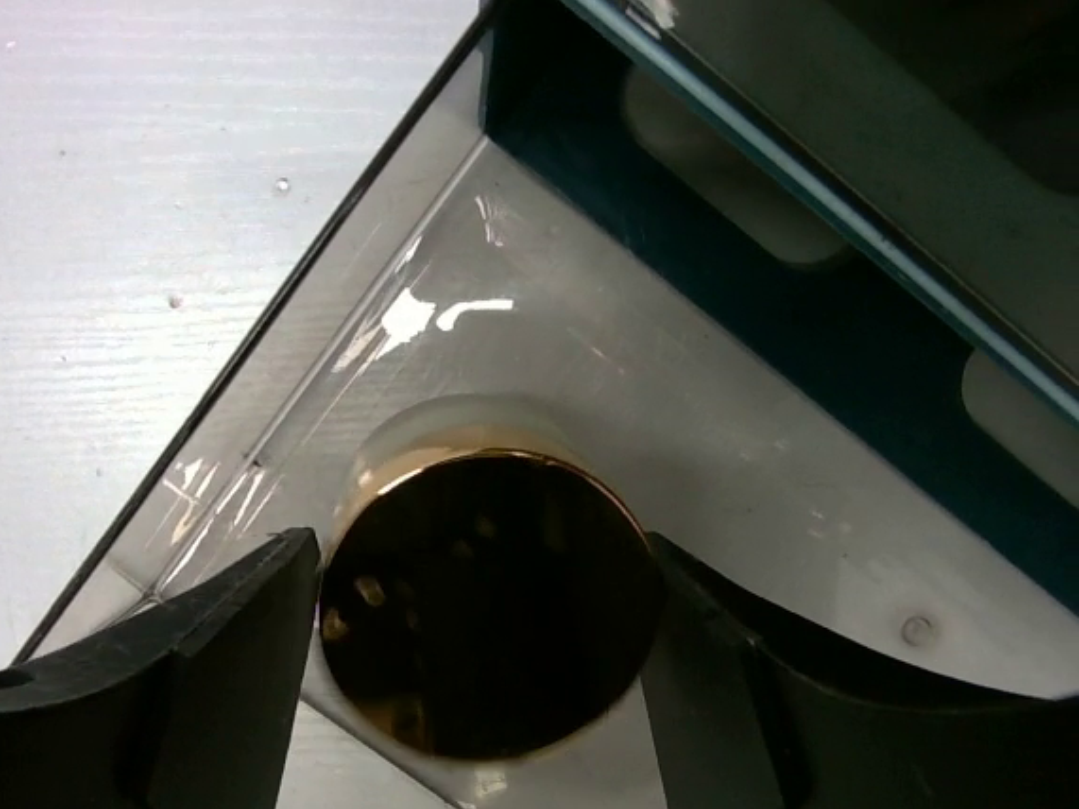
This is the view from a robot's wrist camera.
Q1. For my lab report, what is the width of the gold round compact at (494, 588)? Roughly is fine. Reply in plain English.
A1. My estimate is 0.06 metres.

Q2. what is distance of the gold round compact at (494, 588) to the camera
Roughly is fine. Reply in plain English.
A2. 0.12 metres or so.

